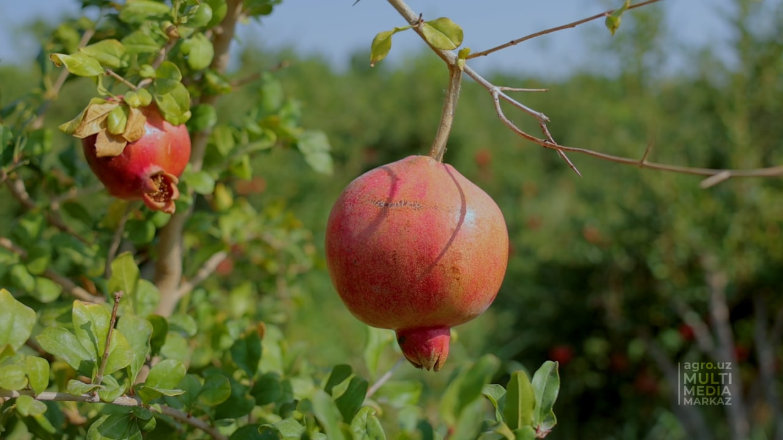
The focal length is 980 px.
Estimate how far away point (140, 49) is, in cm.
56.7
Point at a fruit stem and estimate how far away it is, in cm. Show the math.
Position in the image: (447, 113)
Edge pixels: (436, 159), (457, 65)
Apparent size = sqrt((457 - 436)**2 + (159 - 65)**2) = 96 px
Real size ~ 4.9 cm
Distance = focal length * real size / apparent size = 980 * 4.9 / 96 = 50.0 cm
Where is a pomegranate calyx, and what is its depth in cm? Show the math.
Position in the image: (425, 346)
Edge pixels: (397, 341), (448, 350)
Apparent size = sqrt((448 - 397)**2 + (350 - 341)**2) = 52 px
Real size ~ 2.6 cm
Distance = focal length * real size / apparent size = 980 * 2.6 / 52 = 49.0 cm
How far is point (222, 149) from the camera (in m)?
0.686
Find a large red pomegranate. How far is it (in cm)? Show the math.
Position in the image: (416, 253)
Edge pixels: (394, 162), (441, 365)
Apparent size = sqrt((441 - 394)**2 + (365 - 162)**2) = 208 px
Real size ~ 10.1 cm
Distance = focal length * real size / apparent size = 980 * 10.1 / 208 = 47.6 cm
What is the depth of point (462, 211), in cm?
47.2
